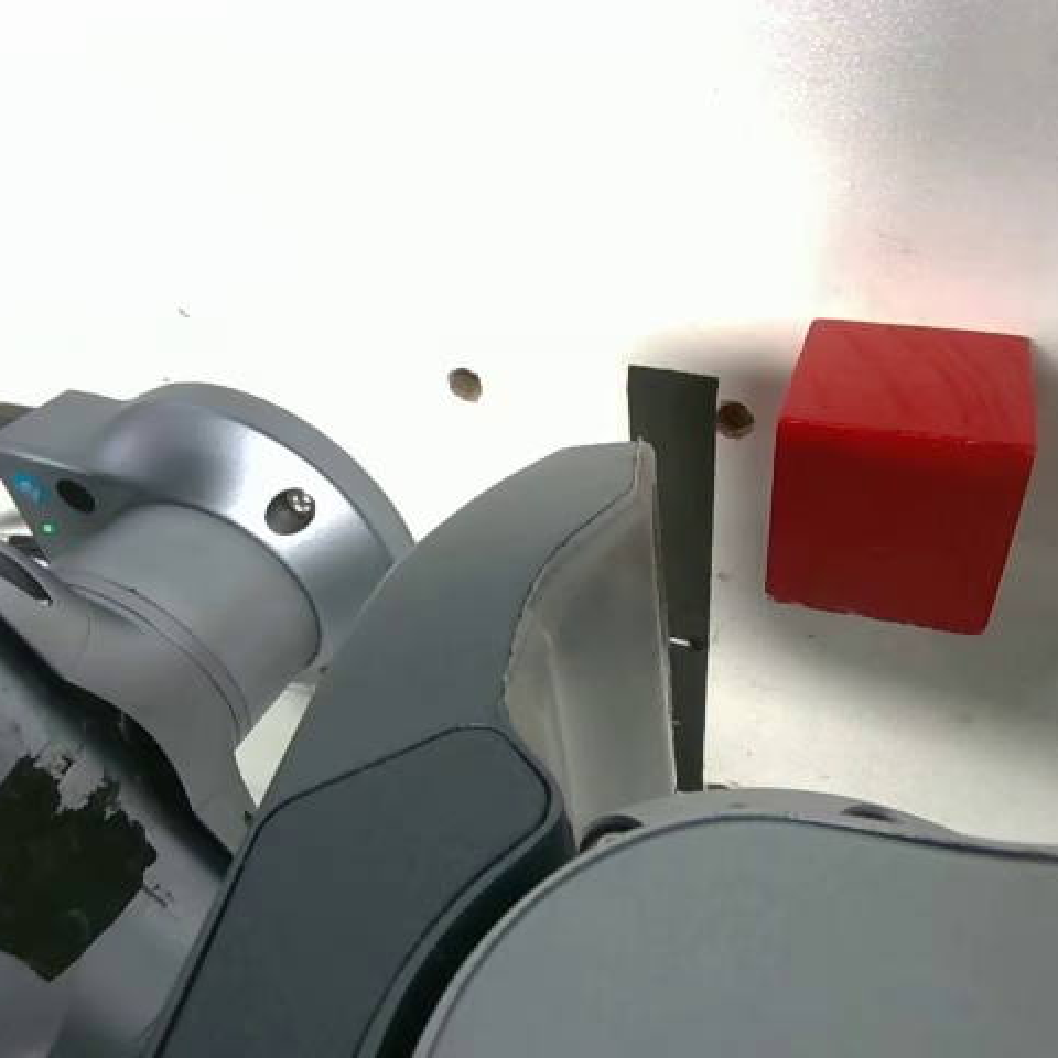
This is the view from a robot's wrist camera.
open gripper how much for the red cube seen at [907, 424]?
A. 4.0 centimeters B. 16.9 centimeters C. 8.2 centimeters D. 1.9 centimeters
A
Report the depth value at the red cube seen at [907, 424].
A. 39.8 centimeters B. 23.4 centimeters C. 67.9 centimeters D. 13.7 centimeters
D
